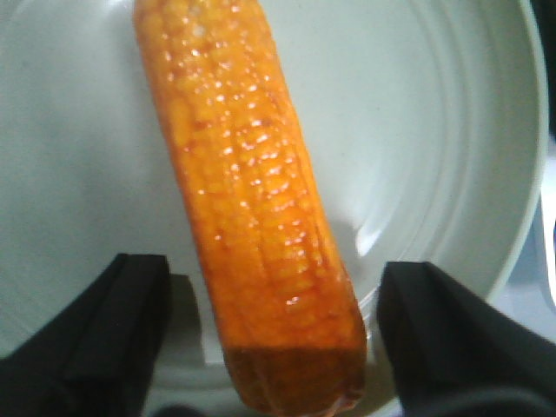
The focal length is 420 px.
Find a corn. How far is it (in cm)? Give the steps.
Location: (290, 323)
Edge pixels: (189, 220), (315, 185)
Size in the image = sqrt((315 - 189)^2 + (220 - 185)^2) = 131 px
True size: about 3.3 cm
Distance = focal length * true size / size in the image = 420 * 3.3 / 131 = 10.6 cm
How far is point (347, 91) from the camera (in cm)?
14.5
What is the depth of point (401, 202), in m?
0.15
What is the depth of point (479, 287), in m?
0.13
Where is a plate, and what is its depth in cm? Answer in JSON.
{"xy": [420, 95], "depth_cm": 14.6}
